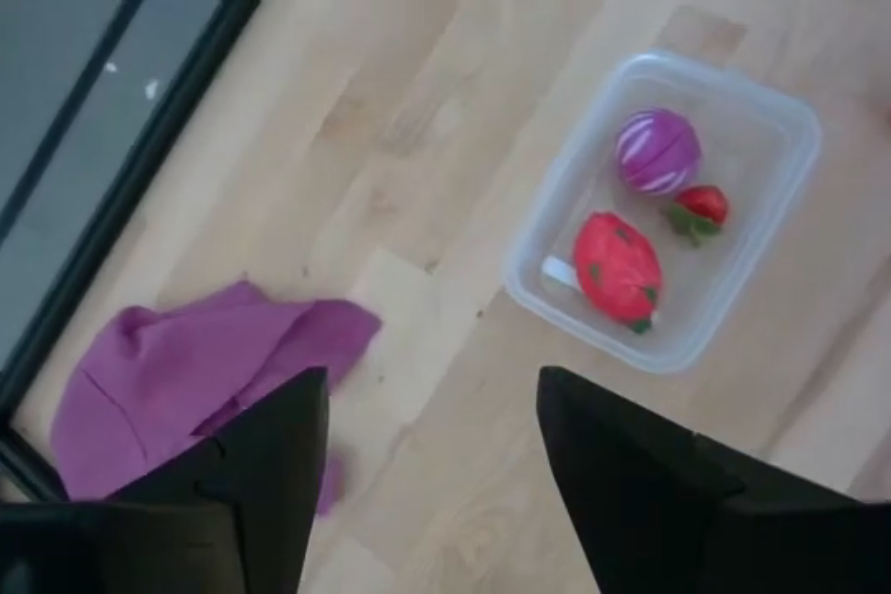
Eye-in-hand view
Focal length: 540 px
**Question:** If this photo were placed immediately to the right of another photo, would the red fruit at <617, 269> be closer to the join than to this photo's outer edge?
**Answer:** no

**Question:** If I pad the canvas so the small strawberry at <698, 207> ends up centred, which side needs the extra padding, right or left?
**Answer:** right

